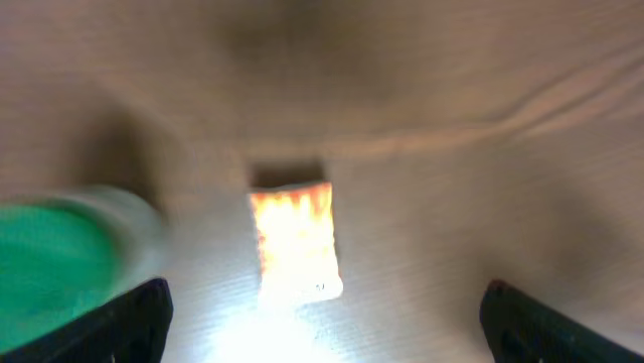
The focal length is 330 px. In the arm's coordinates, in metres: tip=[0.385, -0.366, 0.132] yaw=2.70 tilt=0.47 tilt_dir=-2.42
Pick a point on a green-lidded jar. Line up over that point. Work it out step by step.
Green-lidded jar: at (84, 237)
Spot straight below the gripper: (288, 234)
Gap right in the image ≈ -0.088 m
Gap up in the image ≈ 0.008 m
Image right, in the arm's axes = (cos(yaw), sin(yaw)) = (cos(2.70), sin(2.70)) = (-0.904, 0.427)
Image up, in the arm's axes = (-sin(yaw), cos(yaw)) = (-0.427, -0.904)
Move = gap right × image right + gap up × image up = -0.088 × (-0.904, 0.427) + 0.008 × (-0.427, -0.904) = (0.076, -0.045) m
Target = tip + move = (0.385, -0.366) + (0.076, -0.045) = (0.461, -0.411) m
Length of the move = √(0.076² + (-0.045)²) = 0.088 m
Lined up already (within 0.02 m)? 0.088 ≥ 0.02, so no
